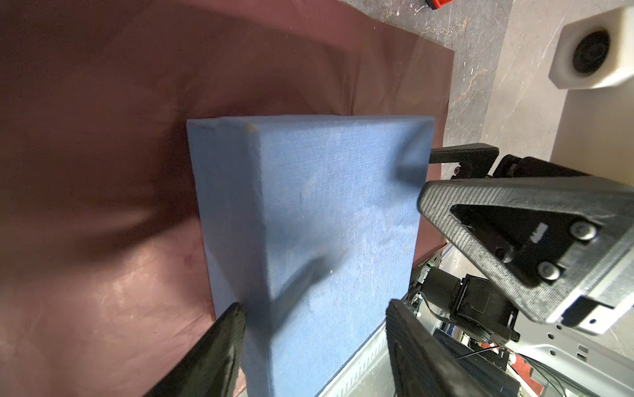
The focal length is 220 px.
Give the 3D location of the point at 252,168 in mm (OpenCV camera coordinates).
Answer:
(-19, -6, 66)

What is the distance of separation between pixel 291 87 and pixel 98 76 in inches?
3.79

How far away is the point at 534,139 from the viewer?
0.530 metres

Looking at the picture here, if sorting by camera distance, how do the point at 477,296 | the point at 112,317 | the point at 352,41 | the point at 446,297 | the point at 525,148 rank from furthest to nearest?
the point at 525,148
the point at 446,297
the point at 477,296
the point at 352,41
the point at 112,317

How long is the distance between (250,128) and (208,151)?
3.8 centimetres

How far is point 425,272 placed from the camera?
43.1 cm

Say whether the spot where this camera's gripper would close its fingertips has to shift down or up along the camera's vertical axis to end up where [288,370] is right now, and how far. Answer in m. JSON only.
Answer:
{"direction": "down", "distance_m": 0.021}

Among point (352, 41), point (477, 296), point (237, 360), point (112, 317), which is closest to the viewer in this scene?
point (237, 360)

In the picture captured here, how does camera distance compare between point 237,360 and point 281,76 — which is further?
point 281,76

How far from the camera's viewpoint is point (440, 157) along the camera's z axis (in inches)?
6.66

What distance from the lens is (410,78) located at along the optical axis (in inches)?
10.00

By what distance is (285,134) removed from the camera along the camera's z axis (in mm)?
67

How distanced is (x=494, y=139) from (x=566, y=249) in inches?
24.31

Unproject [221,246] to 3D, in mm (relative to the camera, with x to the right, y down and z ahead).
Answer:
(-44, 25, 102)

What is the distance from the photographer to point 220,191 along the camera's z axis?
3.49 inches

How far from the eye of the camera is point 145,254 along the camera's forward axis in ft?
0.374

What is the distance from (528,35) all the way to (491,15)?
0.196m

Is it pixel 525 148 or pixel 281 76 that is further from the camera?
pixel 525 148

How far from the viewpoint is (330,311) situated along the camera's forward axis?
105 millimetres

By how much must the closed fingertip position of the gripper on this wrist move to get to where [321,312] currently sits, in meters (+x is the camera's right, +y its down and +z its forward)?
(0.003, 0.002, 0.007)

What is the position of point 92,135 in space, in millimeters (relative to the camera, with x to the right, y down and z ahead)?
(-93, -21, 91)

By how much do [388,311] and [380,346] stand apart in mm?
377

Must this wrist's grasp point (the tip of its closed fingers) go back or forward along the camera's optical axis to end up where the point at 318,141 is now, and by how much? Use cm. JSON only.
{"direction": "back", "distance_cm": 1.7}

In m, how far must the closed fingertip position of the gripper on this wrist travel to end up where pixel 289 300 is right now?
0.017

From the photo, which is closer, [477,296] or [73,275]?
[73,275]

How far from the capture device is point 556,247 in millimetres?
102

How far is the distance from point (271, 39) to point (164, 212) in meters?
0.110
